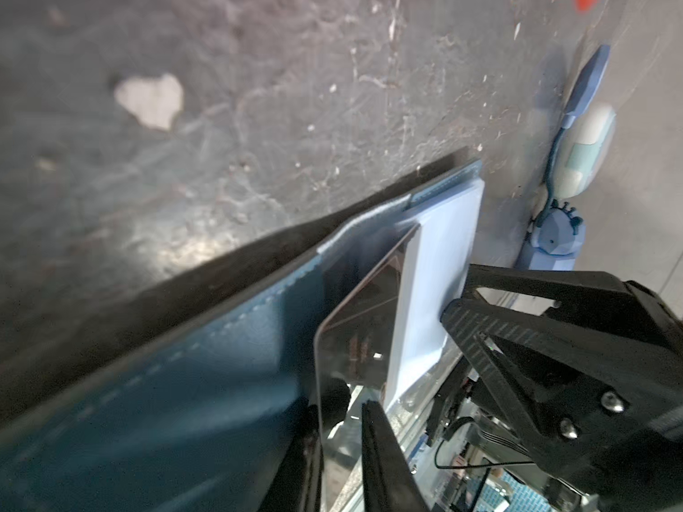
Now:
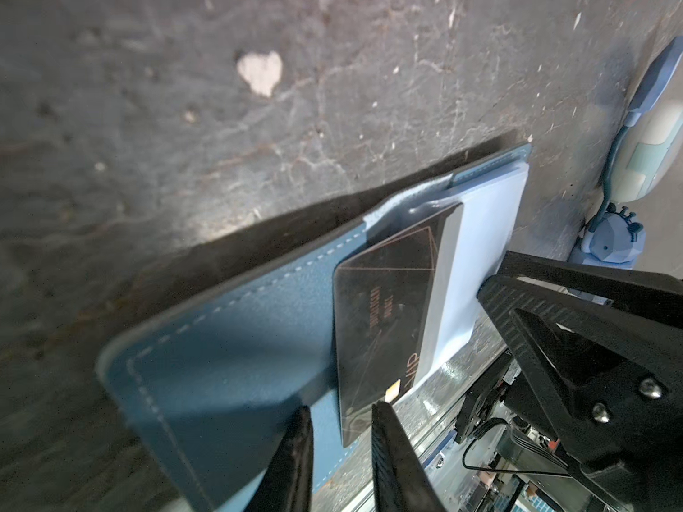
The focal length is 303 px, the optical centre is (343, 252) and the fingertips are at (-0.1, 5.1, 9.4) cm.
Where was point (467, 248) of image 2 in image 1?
[428, 267]
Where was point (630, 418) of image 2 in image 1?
[596, 433]
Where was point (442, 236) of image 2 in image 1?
[404, 261]
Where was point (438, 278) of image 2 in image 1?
[401, 300]
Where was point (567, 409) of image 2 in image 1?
[536, 426]
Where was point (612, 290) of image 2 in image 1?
[562, 293]
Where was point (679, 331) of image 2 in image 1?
[629, 342]
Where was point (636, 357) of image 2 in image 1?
[598, 374]
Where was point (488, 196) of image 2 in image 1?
[445, 215]
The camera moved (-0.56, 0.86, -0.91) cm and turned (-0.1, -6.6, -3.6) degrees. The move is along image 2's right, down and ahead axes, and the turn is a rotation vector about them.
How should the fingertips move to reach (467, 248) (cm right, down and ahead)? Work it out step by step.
In image 1: (428, 267)
Lens distortion: small
Without the rotation = (428, 267) rotated by (0.1, 6.6, 3.6) degrees = (466, 274)
Disparity in y = 274 − 248 = 26 px
Pixels from centre = 274 − 252 = 22 px
Depth = (focal length × move down − pixels from centre × move ahead) / disparity = (303 × 0.86 − 22 × (-0.91)) / 26 = (260.58 − (-20.02)) / 26 = 280.6 / 26 = 10.8 cm
Right of the camera = (x − centre x) × depth / focal length = (467 − 343) × 10.8 / 303 = 4.4 cm
Down from the camera = (y − centre y) × depth / focal length = (248 − 252) × 10.8 / 303 = -0.1 cm
Offset = (right, down, depth) − fingertips = (4.4, -0.1, 10.8) − (-0.1, 5.1, 9.4) = (4.5, -5.2, 1.4) cm
Is that point where the fingertips would close? no
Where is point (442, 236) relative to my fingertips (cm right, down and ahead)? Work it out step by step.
In image 1: (404, 261)
Lens distortion: small
Without the rotation = (404, 261) rotated by (0.1, 6.6, 3.6) degrees = (441, 266)
Disparity in y = 266 − 236 = 30 px
Pixels from centre = 266 − 252 = 14 px
Depth = (focal length × move down − pixels from centre × move ahead) / disparity = (303 × 0.86 − 14 × (-0.91)) / 30 = (260.58 − (-12.74)) / 30 = 273.32 / 30 = 9.1 cm
Right of the camera = (x − centre x) × depth / focal length = (442 − 343) × 9.1 / 303 = 3.0 cm
Down from the camera = (y − centre y) × depth / focal length = (236 − 252) × 9.1 / 303 = -0.5 cm
Offset = (right, down, depth) − fingertips = (3.0, -0.5, 9.1) − (-0.1, 5.1, 9.4) = (3.1, -5.6, -0.3) cm
Is that point where the fingertips would close? no
